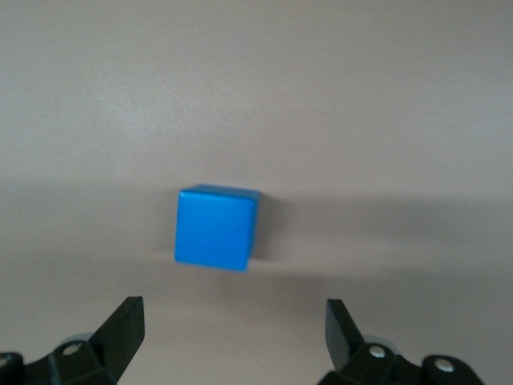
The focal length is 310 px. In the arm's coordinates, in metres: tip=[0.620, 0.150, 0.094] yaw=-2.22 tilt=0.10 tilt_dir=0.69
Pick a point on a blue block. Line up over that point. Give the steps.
Blue block: at (216, 220)
Spot straight below the gripper: (255, 255)
Gap right in the picture ≈ -0.019 m
Gap up in the picture ≈ 0.038 m
Picture right, in the arm's axes = (cos(yaw), sin(yaw)) = (cos(-2.22), sin(-2.22)) = (-0.605, -0.797)
Picture up, in the arm's axes = (-sin(yaw), cos(yaw)) = (0.797, -0.605)
Move = gap right × picture right + gap up × picture up = -0.019 × (-0.605, -0.797) + 0.038 × (0.797, -0.605) = (0.042, -0.008) m
Target = tip + move = (0.620, 0.150) + (0.042, -0.008) = (0.662, 0.142) m
Distance to move = √(0.042² + (-0.008)²) = 0.043 m
Lined up before the move (within 0.02 m)? 0.043 ≥ 0.02, so no
